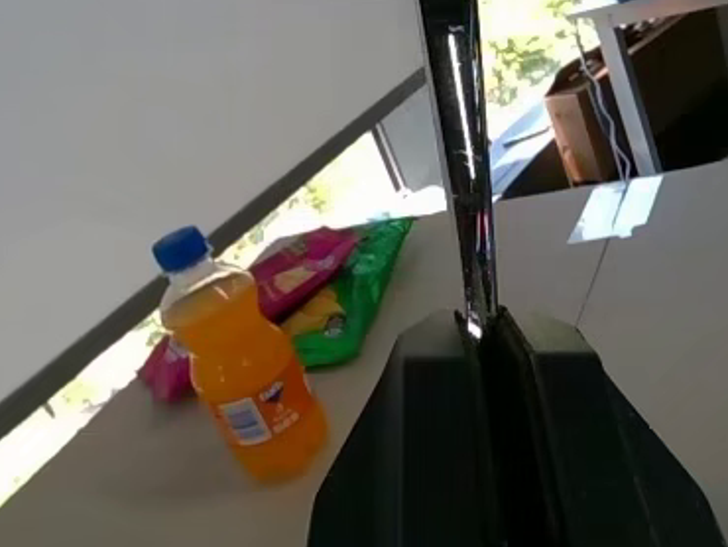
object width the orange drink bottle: 59 millimetres
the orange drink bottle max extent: 169 millimetres
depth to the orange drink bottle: 457 millimetres
